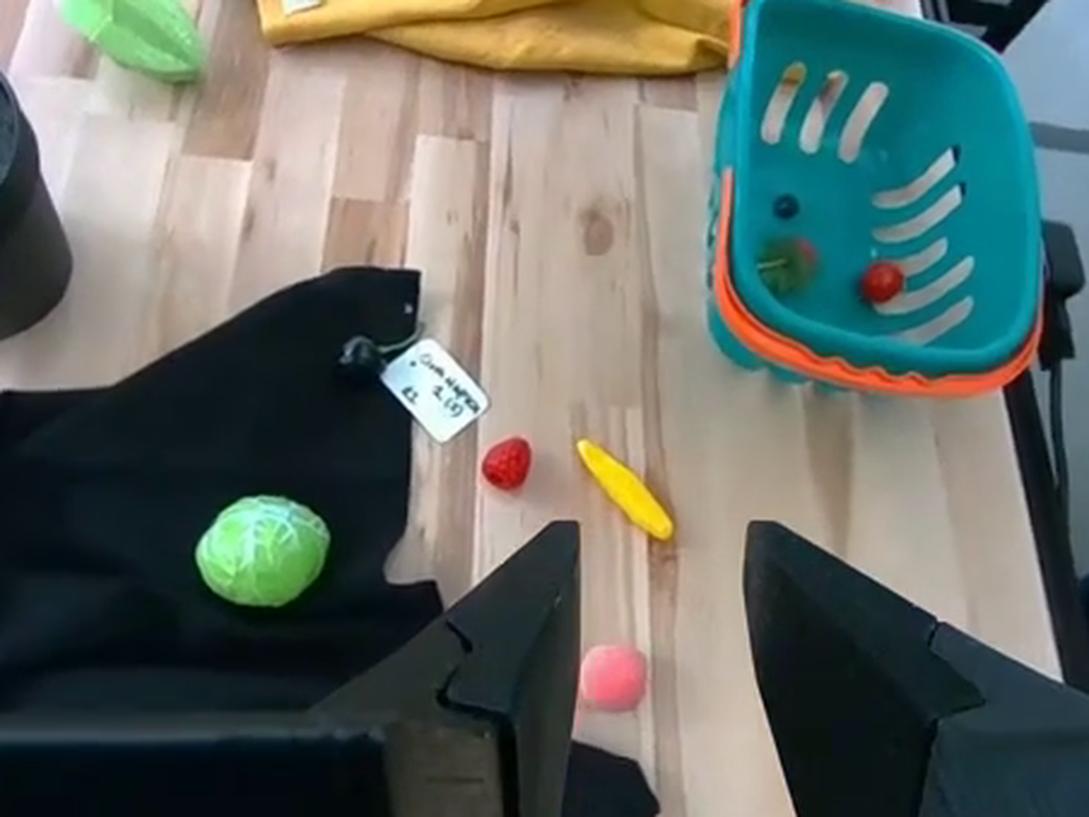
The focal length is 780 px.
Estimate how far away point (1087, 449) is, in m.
1.507
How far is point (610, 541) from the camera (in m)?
0.402
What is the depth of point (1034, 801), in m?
0.048
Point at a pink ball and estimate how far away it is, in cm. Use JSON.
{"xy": [613, 676], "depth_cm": 36.1}
